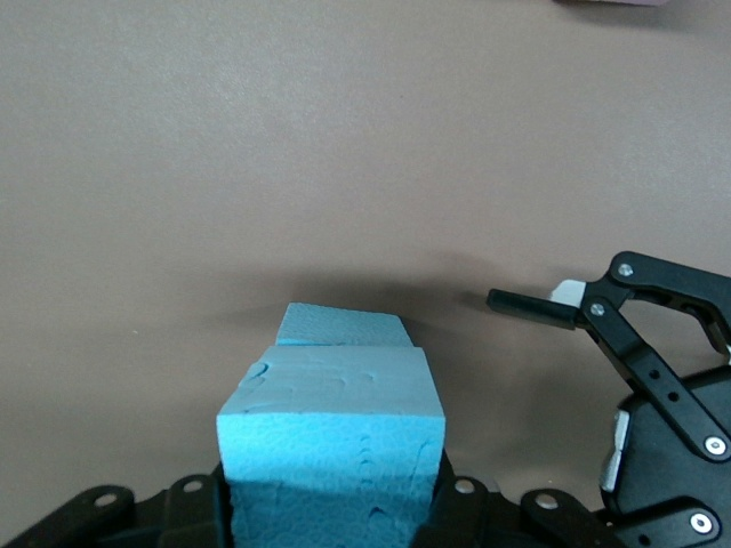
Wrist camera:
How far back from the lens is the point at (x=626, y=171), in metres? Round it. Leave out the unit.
0.24
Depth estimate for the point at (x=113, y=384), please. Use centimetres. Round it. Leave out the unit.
23
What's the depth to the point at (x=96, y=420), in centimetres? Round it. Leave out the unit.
24
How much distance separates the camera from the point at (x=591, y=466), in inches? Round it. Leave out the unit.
11
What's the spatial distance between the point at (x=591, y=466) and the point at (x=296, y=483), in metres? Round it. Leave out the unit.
0.23
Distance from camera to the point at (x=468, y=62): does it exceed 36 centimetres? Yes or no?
no
